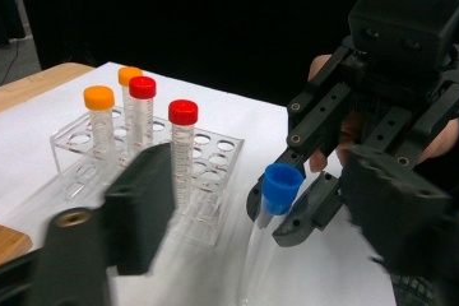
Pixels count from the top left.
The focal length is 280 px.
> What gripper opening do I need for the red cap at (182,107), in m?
About 0.019 metres
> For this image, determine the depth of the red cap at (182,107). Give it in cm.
About 19.4 centimetres
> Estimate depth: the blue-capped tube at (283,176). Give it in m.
About 0.120 metres
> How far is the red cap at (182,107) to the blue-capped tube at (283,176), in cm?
About 10.2 centimetres
